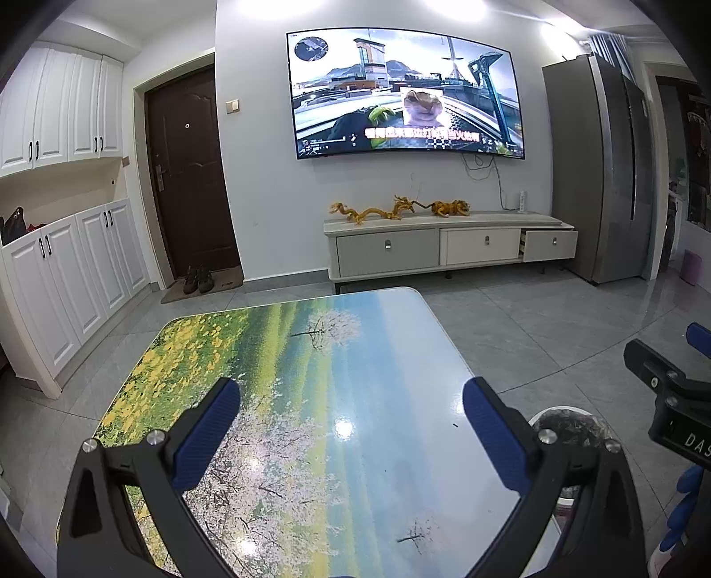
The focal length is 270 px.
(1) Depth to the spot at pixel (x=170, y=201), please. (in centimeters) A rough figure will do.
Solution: Looks like 197 cm.
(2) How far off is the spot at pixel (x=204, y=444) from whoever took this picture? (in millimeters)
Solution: Depth: 71 mm.
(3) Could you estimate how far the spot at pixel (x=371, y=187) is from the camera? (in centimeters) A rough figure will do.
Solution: It's 155 cm away.
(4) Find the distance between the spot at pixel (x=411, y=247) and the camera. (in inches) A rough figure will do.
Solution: I'd estimate 57 in.
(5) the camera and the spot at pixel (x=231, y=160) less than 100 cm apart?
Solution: no
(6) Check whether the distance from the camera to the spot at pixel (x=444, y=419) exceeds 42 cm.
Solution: no
